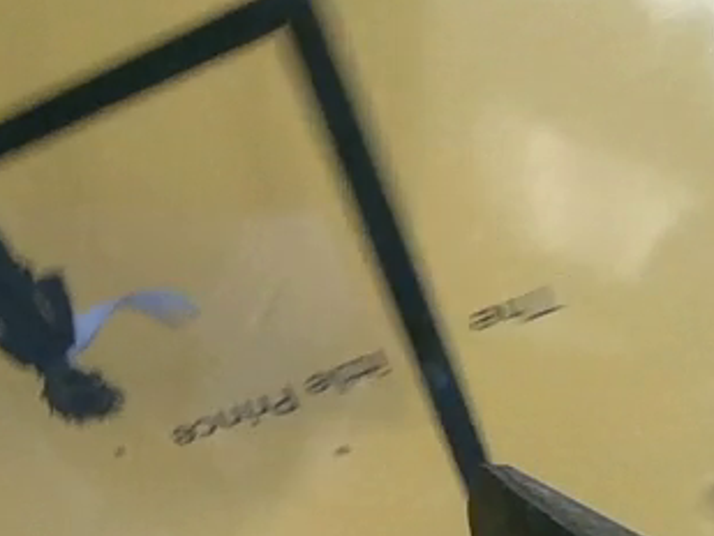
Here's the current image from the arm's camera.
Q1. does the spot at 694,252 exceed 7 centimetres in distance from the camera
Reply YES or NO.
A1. YES

